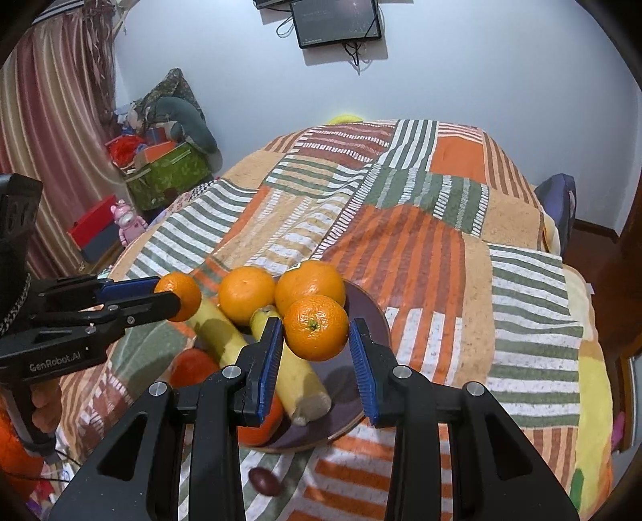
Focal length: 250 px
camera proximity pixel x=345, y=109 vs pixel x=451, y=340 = Pixel x=451, y=340.
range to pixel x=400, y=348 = 19.8 centimetres.
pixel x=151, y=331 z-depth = 26.5 centimetres.
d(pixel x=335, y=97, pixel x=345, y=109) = 8.4 centimetres.
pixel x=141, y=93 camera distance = 120.7 centimetres.
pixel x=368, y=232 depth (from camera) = 31.9 centimetres.
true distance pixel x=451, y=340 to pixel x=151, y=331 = 34.2 centimetres.
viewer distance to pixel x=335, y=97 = 105.8 centimetres.
